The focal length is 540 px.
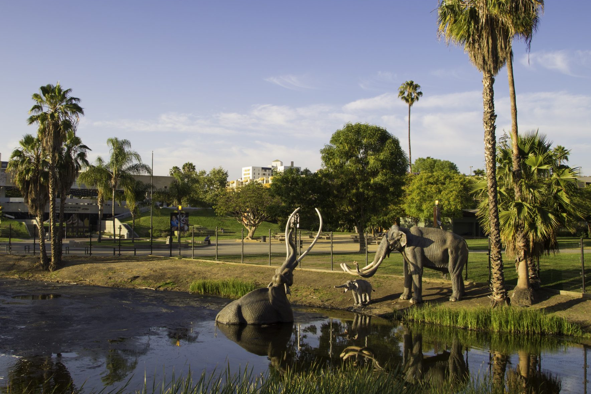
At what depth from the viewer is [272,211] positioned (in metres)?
37.0

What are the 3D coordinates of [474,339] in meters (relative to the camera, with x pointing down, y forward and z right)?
(3.95, 15.68, 4.95)

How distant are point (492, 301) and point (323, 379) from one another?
11289mm

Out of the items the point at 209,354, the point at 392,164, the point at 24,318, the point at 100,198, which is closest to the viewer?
the point at 209,354

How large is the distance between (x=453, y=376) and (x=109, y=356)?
7859 millimetres

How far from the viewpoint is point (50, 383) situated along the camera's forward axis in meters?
10.5

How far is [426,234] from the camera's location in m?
19.5

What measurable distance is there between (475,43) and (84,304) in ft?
57.0

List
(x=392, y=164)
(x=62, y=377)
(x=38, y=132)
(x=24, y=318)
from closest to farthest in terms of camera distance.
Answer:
1. (x=62, y=377)
2. (x=24, y=318)
3. (x=38, y=132)
4. (x=392, y=164)

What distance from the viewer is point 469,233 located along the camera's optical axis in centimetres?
7166

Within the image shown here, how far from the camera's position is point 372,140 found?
36789 mm

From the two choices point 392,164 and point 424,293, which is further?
point 392,164

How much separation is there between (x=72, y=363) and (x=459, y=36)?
15.6 m

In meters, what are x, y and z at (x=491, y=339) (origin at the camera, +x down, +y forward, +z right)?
(3.93, 15.63, 5.38)

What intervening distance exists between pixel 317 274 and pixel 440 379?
1349 centimetres

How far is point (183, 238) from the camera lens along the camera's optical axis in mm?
59869

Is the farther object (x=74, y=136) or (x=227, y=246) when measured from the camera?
(x=227, y=246)

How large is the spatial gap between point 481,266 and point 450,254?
28.0ft

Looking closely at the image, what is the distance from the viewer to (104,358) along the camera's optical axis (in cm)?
1267

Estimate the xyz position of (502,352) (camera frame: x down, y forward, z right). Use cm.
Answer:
(388, 1419, 514)

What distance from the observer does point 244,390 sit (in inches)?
298

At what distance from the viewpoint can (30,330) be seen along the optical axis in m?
15.8
